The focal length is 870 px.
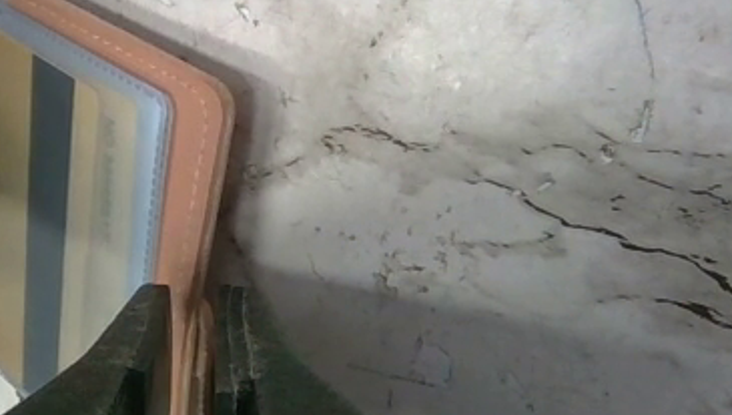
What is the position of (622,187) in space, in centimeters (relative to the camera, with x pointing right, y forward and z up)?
(3.2, 11.6, 0.3)

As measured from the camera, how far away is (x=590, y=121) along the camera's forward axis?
0.378 feet

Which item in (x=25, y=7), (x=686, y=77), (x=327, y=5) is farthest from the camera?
(x=25, y=7)

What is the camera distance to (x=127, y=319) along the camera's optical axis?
0.12 metres

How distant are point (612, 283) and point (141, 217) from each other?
0.08m

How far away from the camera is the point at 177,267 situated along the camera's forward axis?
0.504ft

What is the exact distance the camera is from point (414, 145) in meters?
0.13

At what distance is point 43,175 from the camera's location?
0.545 feet

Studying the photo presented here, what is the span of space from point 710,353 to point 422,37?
56mm

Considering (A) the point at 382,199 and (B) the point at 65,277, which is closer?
(A) the point at 382,199

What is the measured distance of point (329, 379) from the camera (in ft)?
0.51

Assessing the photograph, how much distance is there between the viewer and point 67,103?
0.510 feet

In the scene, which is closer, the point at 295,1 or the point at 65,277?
the point at 295,1

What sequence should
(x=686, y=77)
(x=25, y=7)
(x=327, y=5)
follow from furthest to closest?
(x=25, y=7) → (x=327, y=5) → (x=686, y=77)

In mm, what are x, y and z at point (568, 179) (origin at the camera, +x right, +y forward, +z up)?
(26, 120, 4)

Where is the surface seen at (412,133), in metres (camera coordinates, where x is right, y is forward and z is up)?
(0.006, 0.130, 0.011)

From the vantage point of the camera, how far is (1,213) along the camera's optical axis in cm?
17.9

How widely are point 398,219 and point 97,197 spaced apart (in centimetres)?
5.9

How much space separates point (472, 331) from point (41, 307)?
0.10 m

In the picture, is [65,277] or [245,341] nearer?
[245,341]

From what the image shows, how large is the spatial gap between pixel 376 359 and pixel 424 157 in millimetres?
38

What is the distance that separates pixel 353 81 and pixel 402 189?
0.02 metres

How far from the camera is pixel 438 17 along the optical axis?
0.398ft
